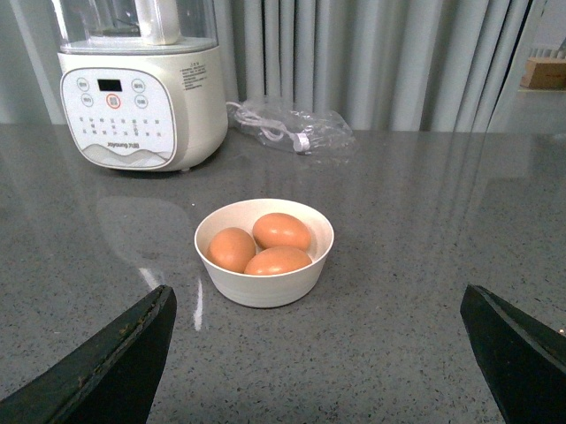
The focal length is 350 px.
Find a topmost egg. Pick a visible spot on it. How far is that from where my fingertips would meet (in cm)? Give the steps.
Where the fingertips would meet: pixel (311, 295), depth ≈ 10.0 cm
Topmost egg: pixel (278, 229), depth ≈ 32.7 cm
Forward = object depth - fingertip depth = 32.7 - 10.0 = 22.7 cm
Right of the fingertips ≈ -1.3 cm
Down from the fingertips ≈ -1.1 cm
Straight-line distance = √(forward² + right² + down²) = √(22.7² + (-1.3)² + (-1.1)²) = 22.8 cm
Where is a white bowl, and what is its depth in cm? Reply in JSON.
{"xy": [250, 291], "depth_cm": 27.1}
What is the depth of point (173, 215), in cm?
42.6
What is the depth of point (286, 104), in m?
0.678
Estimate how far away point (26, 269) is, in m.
0.334
